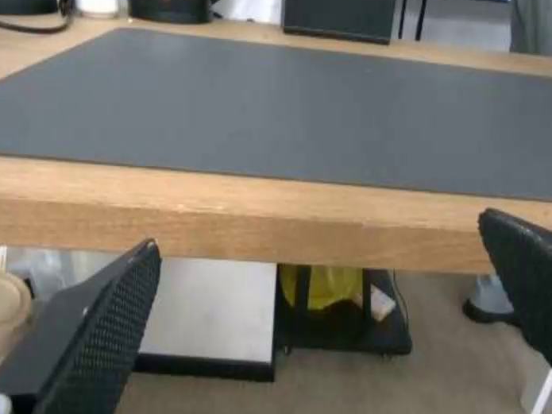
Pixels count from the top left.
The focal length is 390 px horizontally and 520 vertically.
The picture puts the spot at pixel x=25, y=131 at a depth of 22.6 cm.
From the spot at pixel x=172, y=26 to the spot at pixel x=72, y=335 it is 60.4 cm.
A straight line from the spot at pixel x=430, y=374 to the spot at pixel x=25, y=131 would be 130.6 cm long.
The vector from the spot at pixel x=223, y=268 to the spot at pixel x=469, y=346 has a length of 93.1 cm.
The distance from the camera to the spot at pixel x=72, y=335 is 8.0 cm.
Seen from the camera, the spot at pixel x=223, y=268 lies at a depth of 105.2 cm.
